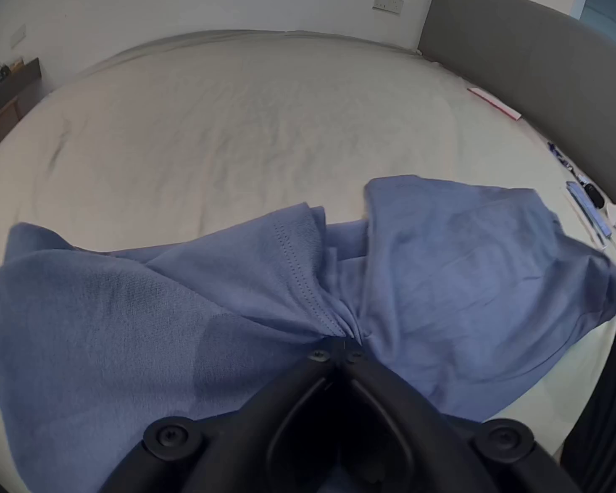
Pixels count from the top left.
The scene depth at the spot at (459,91) is 517 mm.
The scene depth at the spot at (205,380) is 104 mm.
The scene depth at the spot at (441,342) is 120 mm.
The scene depth at the spot at (225,171) is 195 mm.
The scene depth at the spot at (300,133) is 241 mm.
The scene depth at the spot at (388,204) is 175 mm.
